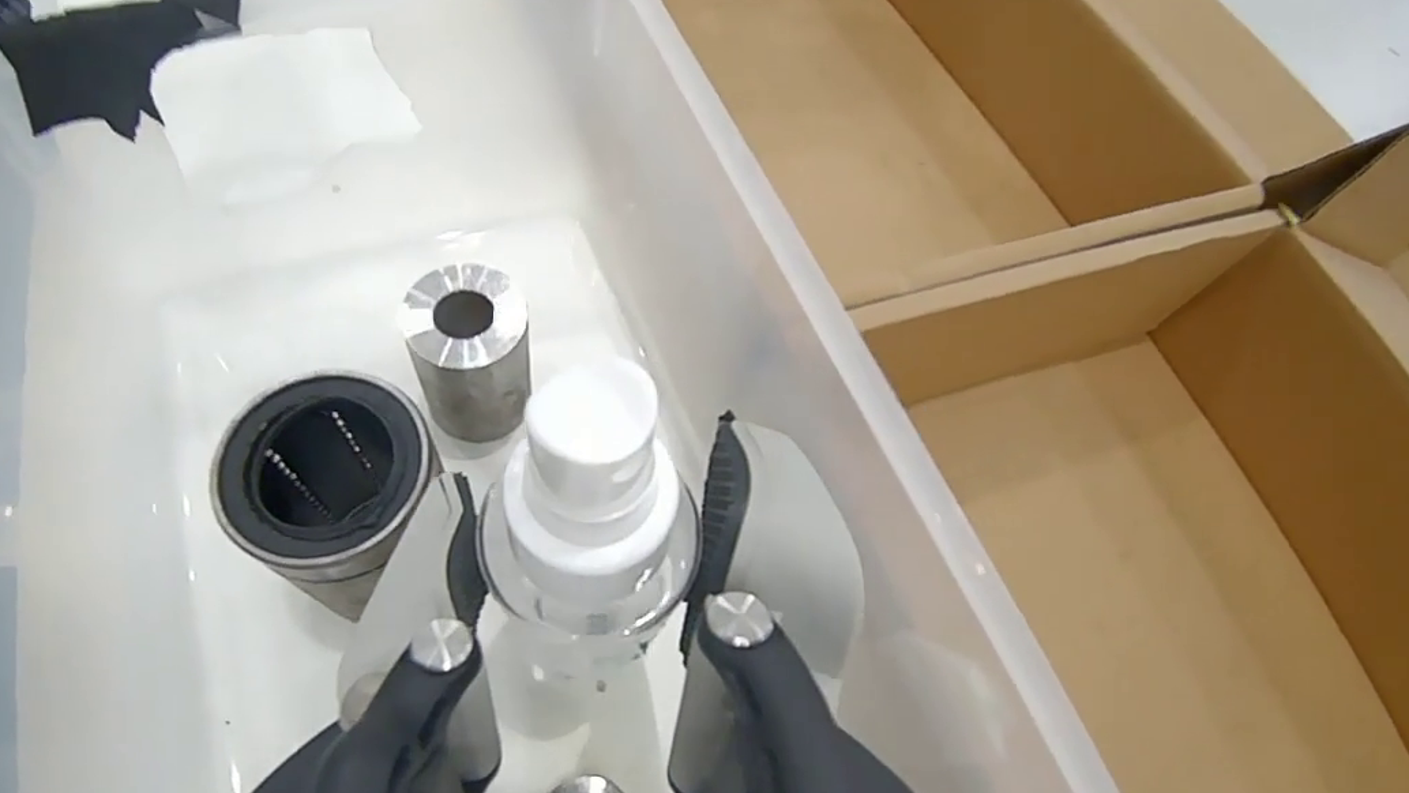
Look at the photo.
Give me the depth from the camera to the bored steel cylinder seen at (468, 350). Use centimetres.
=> 19 centimetres
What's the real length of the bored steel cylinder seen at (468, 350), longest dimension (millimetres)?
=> 57 millimetres
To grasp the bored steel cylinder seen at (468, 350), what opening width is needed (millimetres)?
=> 33 millimetres
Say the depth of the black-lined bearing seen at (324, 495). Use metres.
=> 0.19 metres
